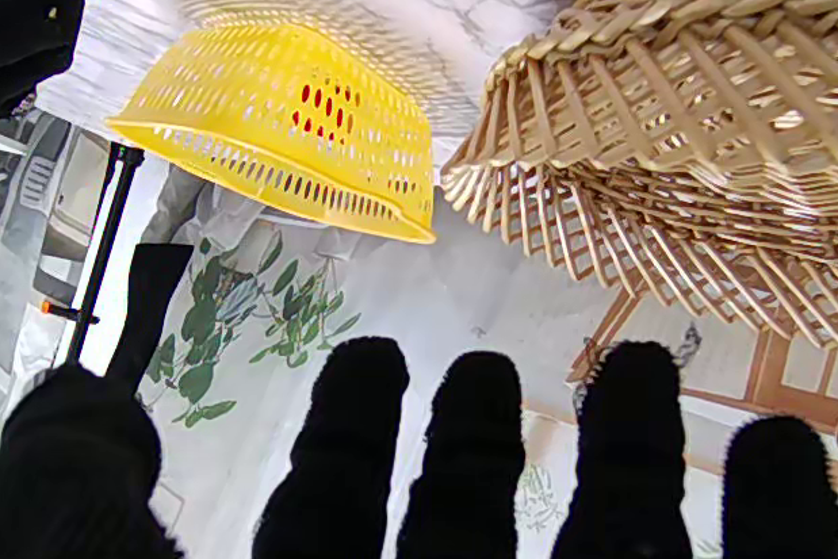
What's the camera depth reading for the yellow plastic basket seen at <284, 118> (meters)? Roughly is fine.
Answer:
Roughly 0.33 meters.
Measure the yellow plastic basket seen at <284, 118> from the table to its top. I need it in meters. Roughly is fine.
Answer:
It stands 0.07 meters high.
